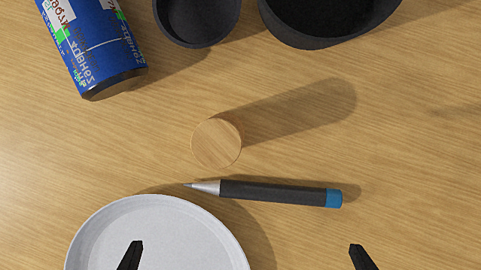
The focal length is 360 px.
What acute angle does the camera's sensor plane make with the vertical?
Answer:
83°
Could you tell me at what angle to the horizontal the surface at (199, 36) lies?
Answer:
0°
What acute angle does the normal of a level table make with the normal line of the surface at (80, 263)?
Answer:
36°
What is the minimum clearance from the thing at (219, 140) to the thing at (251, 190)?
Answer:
2.0 centimetres
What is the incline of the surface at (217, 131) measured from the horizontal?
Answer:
0°
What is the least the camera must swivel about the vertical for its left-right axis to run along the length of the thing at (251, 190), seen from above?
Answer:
4°
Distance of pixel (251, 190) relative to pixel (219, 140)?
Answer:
7.3 centimetres
